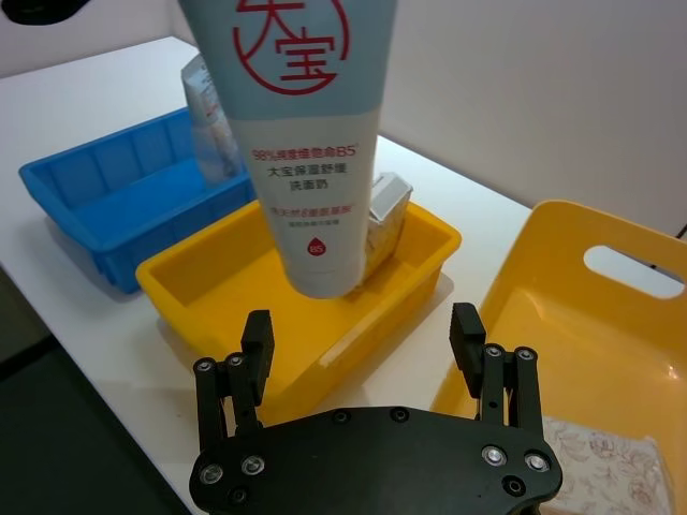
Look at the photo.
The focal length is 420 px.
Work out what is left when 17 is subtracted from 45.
Subtracting 17 from 45 leaves 28.

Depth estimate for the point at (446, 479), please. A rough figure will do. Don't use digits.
ten centimetres

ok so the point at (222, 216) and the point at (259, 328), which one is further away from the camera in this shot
the point at (222, 216)

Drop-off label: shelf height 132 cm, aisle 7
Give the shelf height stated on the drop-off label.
132 cm

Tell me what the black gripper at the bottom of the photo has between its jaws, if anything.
The gripper's jaws are open and don't appear to be holding anything.

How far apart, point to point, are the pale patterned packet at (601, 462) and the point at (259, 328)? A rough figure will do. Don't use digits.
twenty-eight centimetres

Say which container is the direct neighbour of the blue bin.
The smaller yellow bin is right next to the blue bin.

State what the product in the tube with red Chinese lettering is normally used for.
Washing the face

